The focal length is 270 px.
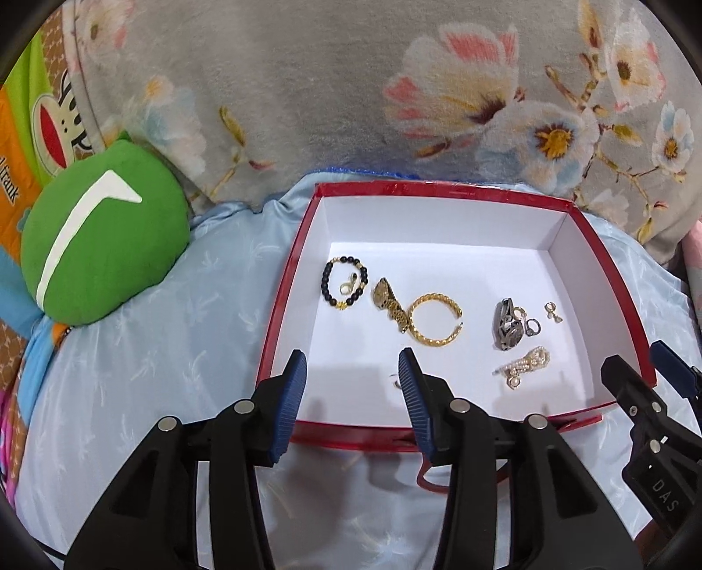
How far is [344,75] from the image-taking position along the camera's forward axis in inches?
10.19

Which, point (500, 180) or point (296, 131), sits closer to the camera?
point (296, 131)

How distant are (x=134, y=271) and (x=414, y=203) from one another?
0.41 metres

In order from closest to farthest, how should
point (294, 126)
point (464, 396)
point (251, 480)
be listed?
point (251, 480), point (464, 396), point (294, 126)

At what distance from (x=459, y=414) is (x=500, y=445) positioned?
1.8cm

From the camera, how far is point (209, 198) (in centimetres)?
41.7

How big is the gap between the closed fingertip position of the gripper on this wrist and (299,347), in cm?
10.4

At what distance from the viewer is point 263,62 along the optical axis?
0.785 feet

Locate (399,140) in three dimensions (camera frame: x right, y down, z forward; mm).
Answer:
(67, -202, 337)

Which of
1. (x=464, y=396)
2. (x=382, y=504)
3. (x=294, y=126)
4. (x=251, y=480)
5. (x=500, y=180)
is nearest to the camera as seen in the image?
(x=251, y=480)

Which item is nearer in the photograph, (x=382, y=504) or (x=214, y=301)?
(x=382, y=504)

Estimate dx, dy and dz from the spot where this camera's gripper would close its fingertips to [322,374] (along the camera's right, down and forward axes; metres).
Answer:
(-0.026, 0.048, 0.108)

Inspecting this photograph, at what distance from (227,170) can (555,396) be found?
0.54 meters

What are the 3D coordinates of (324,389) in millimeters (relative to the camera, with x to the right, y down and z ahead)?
(-24, 94, 229)

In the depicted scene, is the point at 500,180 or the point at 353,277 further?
the point at 500,180

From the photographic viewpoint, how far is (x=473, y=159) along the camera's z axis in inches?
13.50

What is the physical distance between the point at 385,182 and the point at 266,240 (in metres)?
0.17

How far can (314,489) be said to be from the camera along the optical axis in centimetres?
16.6

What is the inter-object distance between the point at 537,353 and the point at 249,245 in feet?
1.21

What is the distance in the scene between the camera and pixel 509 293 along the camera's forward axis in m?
0.28

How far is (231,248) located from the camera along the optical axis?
0.35 metres

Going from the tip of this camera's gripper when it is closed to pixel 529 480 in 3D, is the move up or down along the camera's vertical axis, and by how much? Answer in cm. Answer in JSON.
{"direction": "down", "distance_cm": 1.7}

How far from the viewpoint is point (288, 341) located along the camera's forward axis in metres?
0.20

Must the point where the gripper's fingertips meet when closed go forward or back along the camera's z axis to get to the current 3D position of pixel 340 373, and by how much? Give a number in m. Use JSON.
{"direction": "forward", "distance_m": 0.107}

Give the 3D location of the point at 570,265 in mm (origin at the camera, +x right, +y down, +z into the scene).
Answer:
(281, -24, 261)

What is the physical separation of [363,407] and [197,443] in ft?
0.57

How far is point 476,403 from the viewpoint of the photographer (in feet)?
0.68
